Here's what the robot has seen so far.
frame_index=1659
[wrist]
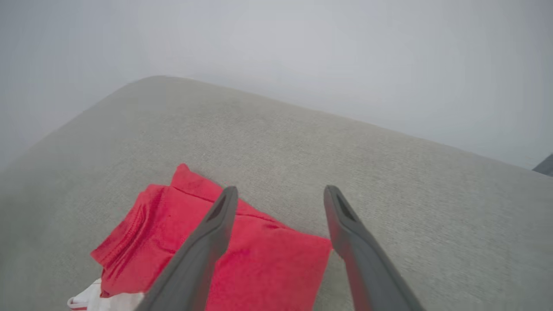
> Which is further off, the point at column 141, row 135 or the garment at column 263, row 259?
The point at column 141, row 135.
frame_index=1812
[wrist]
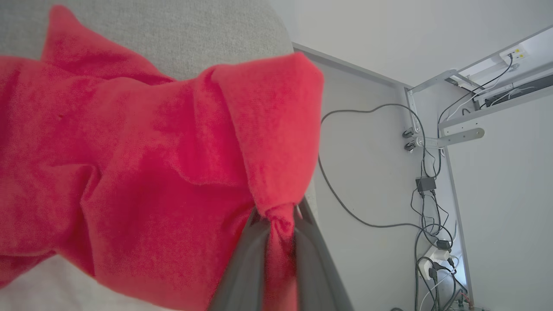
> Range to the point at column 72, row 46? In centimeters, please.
15.6cm.
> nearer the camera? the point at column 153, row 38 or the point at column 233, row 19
The point at column 153, row 38.
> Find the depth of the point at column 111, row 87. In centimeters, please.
15.1cm.
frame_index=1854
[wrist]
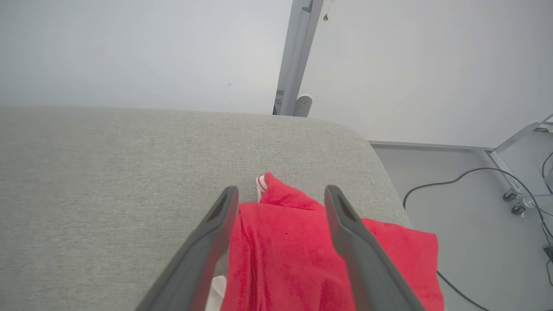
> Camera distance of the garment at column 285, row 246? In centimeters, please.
19.2cm.
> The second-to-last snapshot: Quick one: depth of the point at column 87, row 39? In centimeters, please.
16.0cm.
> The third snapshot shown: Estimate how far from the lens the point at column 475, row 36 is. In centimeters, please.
58.0cm.
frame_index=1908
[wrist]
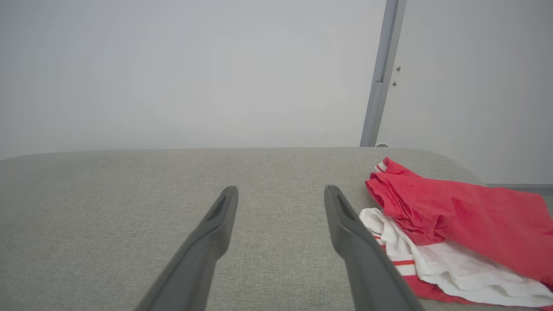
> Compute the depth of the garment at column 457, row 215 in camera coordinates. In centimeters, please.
21.2cm.
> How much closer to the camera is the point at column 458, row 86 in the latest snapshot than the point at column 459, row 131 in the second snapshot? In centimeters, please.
23.9cm.
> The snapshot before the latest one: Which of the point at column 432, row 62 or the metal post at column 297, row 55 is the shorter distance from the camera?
The metal post at column 297, row 55.
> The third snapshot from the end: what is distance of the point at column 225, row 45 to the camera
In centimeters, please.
23.6cm.
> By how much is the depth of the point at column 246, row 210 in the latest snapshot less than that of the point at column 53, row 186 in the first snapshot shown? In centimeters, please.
6.4cm.
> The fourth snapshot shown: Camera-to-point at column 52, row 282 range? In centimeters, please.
20.5cm.
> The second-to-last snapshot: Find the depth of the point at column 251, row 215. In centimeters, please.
20.5cm.
